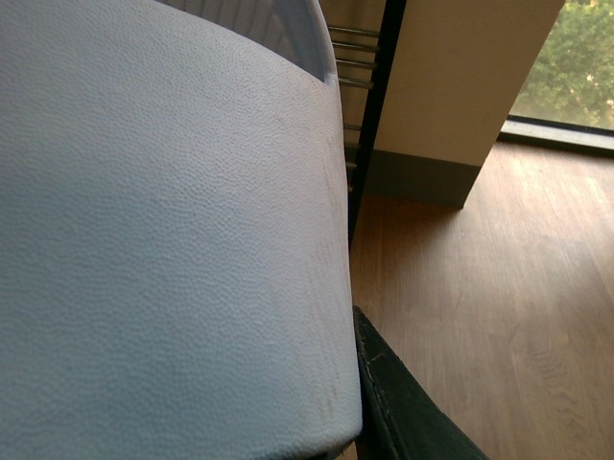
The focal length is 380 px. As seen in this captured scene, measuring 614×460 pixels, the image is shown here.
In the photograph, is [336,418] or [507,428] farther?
[507,428]

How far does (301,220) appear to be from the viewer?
2.68 inches

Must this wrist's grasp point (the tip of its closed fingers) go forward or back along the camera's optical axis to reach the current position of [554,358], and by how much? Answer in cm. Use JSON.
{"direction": "forward", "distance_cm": 52.8}

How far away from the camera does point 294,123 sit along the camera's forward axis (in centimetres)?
7.1

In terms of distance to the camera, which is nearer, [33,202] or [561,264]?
[33,202]

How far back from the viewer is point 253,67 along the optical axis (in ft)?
0.221

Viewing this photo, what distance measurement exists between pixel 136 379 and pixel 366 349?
4.2 centimetres

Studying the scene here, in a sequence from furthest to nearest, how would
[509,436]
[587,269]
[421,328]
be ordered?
[587,269]
[421,328]
[509,436]

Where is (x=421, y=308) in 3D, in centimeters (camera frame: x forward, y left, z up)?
(66.9, -20.0, -12.9)

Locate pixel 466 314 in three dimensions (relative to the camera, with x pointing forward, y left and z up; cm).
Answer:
(66.9, -28.0, -14.1)

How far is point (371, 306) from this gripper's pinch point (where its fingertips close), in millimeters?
579

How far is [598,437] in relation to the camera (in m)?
0.548

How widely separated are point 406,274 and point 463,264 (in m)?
0.127

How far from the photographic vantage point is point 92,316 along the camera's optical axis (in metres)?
0.055

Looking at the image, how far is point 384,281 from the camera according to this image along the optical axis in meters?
0.700

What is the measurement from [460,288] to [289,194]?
2.328 ft

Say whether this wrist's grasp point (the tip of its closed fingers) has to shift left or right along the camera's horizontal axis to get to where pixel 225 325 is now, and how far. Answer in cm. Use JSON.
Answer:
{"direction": "left", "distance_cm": 2.0}

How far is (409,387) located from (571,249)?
928mm

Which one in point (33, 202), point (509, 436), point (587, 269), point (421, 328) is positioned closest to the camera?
point (33, 202)

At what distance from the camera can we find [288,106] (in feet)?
0.232

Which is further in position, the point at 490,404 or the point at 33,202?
the point at 490,404

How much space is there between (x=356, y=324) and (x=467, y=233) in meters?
0.808

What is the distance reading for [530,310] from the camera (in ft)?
2.267

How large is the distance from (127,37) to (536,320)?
77.9 cm

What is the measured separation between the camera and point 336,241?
7.7 cm

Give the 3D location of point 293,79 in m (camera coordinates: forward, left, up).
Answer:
(0.073, 0.003, 0.030)

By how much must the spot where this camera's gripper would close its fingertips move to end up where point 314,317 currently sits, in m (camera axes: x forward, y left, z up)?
(-0.032, 0.007, 0.008)
